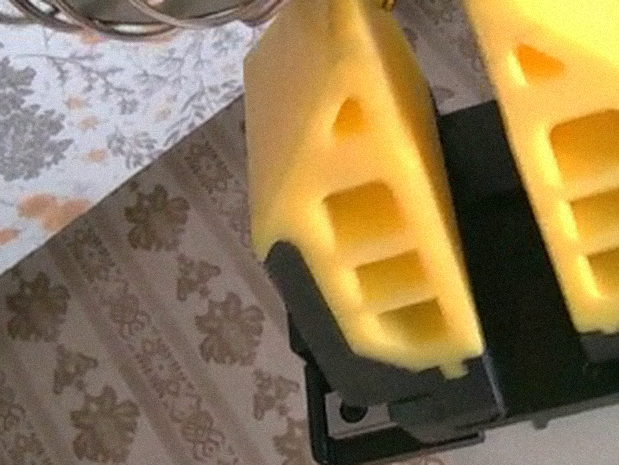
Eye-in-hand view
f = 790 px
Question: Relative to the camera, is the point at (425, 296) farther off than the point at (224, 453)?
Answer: no

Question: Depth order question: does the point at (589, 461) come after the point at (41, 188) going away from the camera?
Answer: no

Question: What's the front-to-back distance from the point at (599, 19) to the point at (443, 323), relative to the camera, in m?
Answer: 0.034 meters

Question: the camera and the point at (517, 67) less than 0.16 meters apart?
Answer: yes

